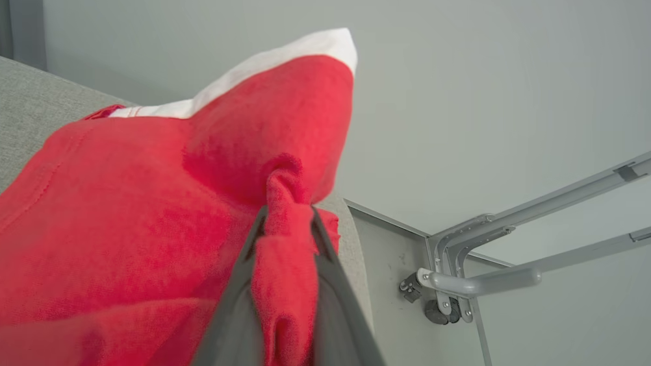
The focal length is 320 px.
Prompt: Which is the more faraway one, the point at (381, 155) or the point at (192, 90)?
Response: the point at (381, 155)

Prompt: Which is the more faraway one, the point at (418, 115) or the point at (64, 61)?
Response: the point at (418, 115)

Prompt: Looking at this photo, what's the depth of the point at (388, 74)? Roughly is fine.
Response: 54 cm

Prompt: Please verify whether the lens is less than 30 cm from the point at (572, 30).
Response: nope

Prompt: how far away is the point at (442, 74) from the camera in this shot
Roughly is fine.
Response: 55 cm

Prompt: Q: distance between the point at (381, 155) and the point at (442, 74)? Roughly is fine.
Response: 21 cm

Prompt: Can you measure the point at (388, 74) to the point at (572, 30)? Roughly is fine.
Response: 26 cm

